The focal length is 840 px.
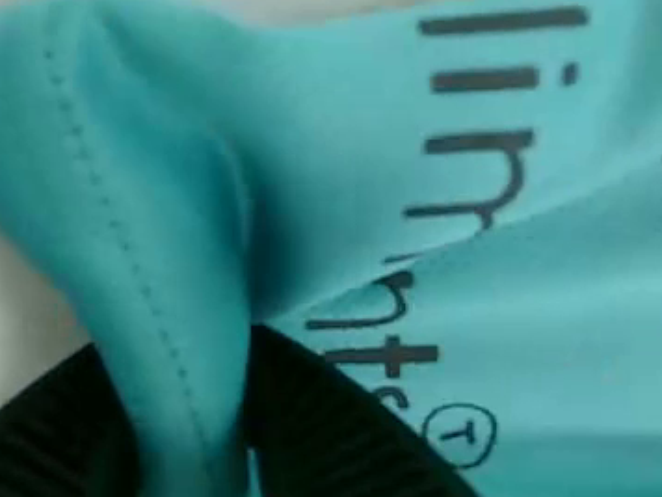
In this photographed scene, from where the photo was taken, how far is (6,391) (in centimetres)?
11.1

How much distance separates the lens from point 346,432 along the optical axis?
10.0cm

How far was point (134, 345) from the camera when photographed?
101 millimetres

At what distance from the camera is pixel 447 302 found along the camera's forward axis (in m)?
0.120

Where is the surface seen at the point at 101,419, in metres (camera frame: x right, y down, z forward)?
(-0.028, 0.021, 0.101)

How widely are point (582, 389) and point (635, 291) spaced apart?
0.057ft

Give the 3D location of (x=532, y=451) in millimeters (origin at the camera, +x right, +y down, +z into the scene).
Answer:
(30, 31, 133)

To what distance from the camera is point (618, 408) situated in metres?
0.131

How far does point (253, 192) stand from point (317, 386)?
26 millimetres

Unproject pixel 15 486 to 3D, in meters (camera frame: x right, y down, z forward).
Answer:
(-0.034, 0.026, 0.089)

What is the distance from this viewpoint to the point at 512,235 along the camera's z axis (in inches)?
4.55

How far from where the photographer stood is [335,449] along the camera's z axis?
0.321 ft

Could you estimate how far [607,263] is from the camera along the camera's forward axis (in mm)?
118

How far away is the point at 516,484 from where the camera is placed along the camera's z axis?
13.5 centimetres

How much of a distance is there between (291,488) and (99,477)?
0.021m
